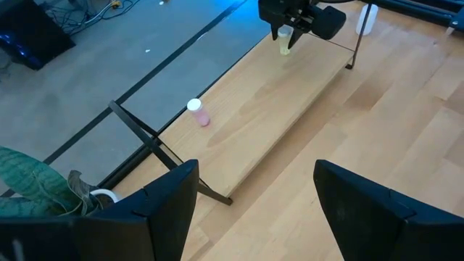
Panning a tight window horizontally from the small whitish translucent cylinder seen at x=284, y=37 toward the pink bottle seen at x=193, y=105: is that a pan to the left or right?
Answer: left
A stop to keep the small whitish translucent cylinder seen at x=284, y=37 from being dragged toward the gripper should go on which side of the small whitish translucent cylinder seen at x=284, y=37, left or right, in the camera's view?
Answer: left
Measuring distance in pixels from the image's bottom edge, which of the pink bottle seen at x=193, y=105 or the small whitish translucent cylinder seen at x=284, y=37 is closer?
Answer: the pink bottle
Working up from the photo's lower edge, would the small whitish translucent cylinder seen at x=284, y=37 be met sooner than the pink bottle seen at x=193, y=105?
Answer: no
